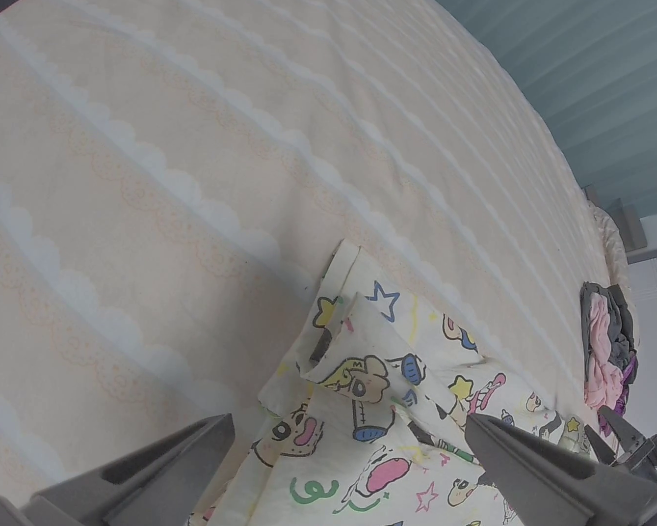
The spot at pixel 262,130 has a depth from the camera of 165 mm.
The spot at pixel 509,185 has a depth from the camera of 338 mm.
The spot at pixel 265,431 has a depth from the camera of 111 mm.
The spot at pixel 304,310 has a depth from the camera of 143 mm.
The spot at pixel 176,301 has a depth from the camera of 115 mm.
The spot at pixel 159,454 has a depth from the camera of 52 mm.
